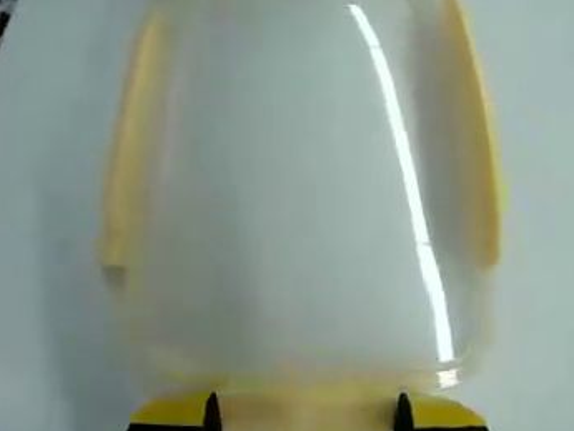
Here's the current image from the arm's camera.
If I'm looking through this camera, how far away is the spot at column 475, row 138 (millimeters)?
It's roughly 131 mm from the lens.
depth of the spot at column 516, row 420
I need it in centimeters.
Maybe 10.7 cm.
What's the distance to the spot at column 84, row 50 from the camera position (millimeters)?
Depth: 157 mm.
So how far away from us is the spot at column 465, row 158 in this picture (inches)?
About 5.1 in.
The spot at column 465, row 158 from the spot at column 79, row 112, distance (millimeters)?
Roughly 180 mm in a straight line.
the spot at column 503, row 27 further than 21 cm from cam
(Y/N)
N.
